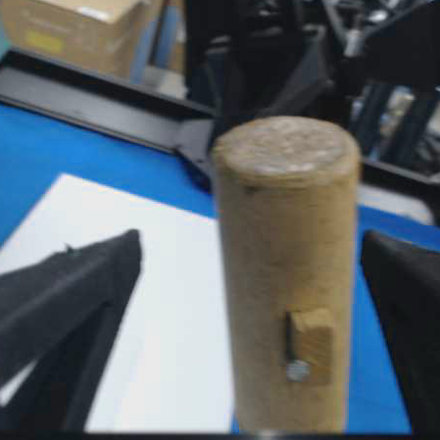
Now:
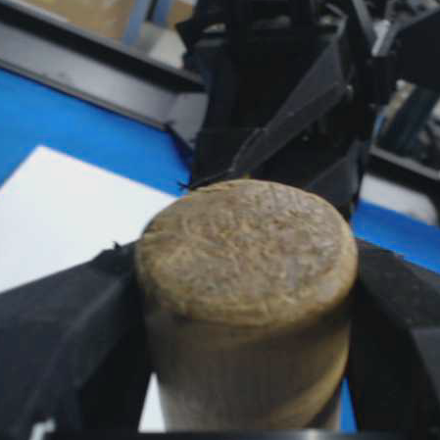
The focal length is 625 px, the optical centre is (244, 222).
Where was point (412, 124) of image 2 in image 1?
[409, 140]
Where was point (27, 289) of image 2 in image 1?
on the gripper
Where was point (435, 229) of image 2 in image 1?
[429, 227]
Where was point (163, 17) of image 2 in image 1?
[164, 60]
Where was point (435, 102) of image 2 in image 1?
[430, 117]
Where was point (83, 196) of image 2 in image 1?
[105, 214]
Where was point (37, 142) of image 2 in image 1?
[60, 171]
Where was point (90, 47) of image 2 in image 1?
[101, 86]
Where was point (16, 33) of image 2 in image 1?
[33, 78]
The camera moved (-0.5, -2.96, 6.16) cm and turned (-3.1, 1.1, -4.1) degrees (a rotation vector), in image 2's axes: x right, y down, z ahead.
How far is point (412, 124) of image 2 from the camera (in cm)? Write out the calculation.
Match in image 1: (409, 140)
Lens distortion: small
Corrected for the turn = (409, 140) rotated by (3.1, -1.1, 4.1) degrees = (404, 118)
Disparity in x = 404 - 412 = -8 px, too small to triangulate
Depth by eye ≈ 179.9 cm
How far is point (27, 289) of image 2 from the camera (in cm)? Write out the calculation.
Match in image 1: it moves with the camera, so can't triangulate
Depth by eye ≈ 11.2 cm
